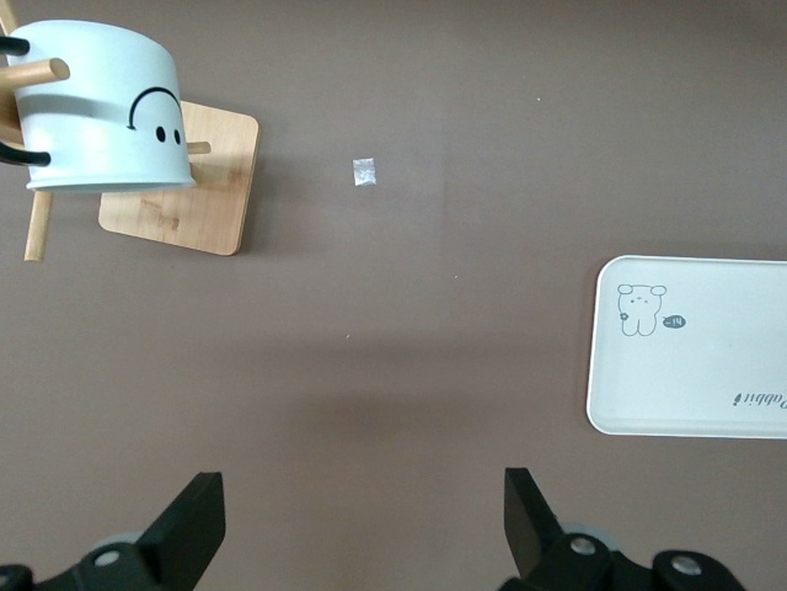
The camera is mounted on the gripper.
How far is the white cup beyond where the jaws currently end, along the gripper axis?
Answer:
11.6 cm
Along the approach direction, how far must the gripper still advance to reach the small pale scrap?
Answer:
40.4 cm
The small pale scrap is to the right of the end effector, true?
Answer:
no
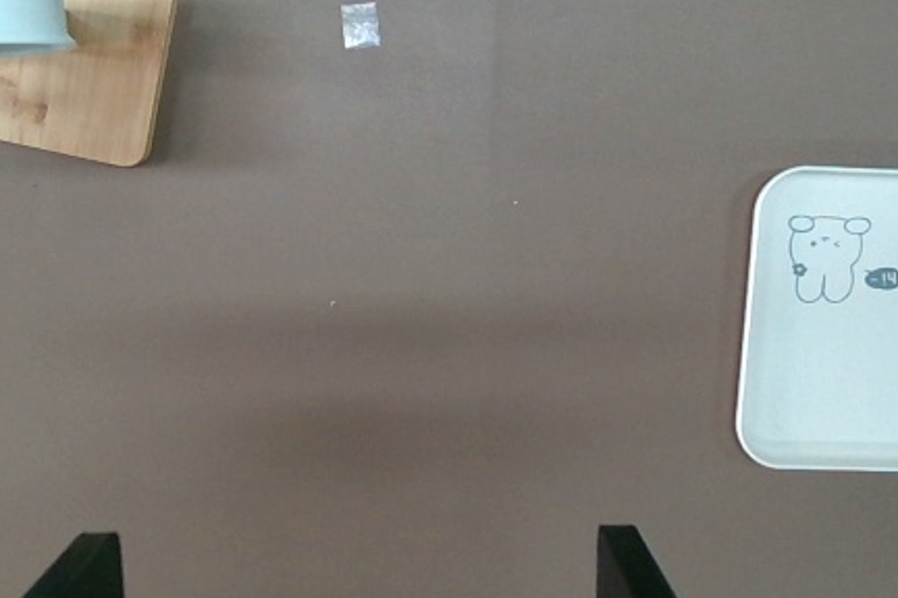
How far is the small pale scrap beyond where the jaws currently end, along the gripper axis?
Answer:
40.4 cm
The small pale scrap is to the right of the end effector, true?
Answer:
no
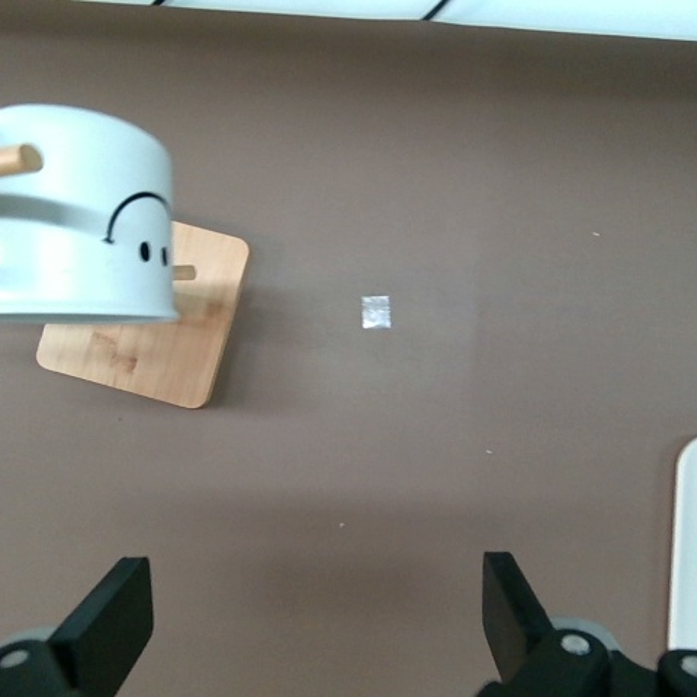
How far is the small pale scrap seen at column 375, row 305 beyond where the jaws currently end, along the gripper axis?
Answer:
36.0 cm
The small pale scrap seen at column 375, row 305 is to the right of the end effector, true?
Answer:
yes
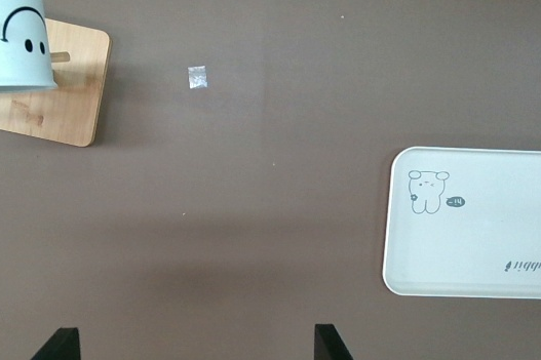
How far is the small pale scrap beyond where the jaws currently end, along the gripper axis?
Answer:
40.6 cm
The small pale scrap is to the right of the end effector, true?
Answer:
no
